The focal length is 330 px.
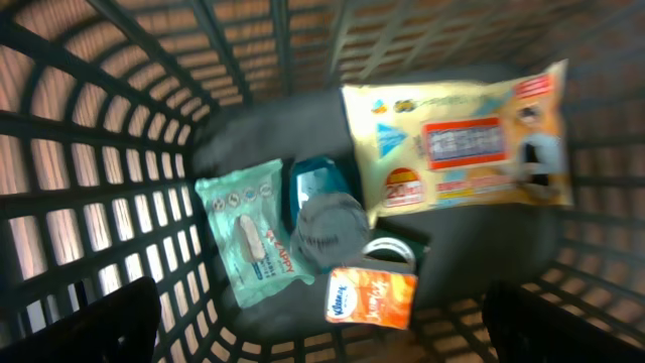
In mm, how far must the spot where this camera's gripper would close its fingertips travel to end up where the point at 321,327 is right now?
248

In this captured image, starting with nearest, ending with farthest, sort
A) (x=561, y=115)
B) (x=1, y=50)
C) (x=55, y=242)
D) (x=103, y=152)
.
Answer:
(x=1, y=50) < (x=55, y=242) < (x=103, y=152) < (x=561, y=115)

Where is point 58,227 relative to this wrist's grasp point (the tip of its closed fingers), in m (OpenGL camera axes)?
(-0.125, 0.012, -0.057)

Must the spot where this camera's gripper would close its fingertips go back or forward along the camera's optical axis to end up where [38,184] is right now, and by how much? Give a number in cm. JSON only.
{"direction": "forward", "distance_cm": 5.0}

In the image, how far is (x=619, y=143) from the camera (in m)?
0.271

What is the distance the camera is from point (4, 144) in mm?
131

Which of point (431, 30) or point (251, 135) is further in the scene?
point (251, 135)

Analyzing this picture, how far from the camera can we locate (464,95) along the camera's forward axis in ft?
1.002

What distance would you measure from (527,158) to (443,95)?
102mm

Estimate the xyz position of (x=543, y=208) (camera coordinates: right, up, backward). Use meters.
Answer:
(0.228, -0.028, -0.338)

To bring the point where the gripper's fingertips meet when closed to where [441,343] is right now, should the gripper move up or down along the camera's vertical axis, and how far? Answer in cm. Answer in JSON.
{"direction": "down", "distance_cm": 10.5}

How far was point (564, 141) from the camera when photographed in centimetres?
31.6

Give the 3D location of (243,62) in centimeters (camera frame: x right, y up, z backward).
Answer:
(-5.4, 7.8, -21.4)

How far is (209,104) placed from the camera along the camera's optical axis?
281 millimetres

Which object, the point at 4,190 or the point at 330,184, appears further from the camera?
the point at 330,184

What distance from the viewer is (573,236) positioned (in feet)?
1.067

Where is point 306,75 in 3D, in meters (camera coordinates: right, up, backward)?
(-0.015, 0.085, -0.261)

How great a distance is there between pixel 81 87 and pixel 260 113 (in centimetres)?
16.5

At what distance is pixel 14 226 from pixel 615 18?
1.264 ft

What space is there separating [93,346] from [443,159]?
29.1cm

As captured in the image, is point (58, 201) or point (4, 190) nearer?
point (4, 190)

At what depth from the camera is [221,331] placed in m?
0.294

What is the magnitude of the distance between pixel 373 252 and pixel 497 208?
140 millimetres

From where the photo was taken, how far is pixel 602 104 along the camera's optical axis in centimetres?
27.9

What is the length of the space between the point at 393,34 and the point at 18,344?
22.7 centimetres

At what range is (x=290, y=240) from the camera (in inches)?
11.63

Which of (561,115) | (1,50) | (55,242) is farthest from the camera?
(561,115)
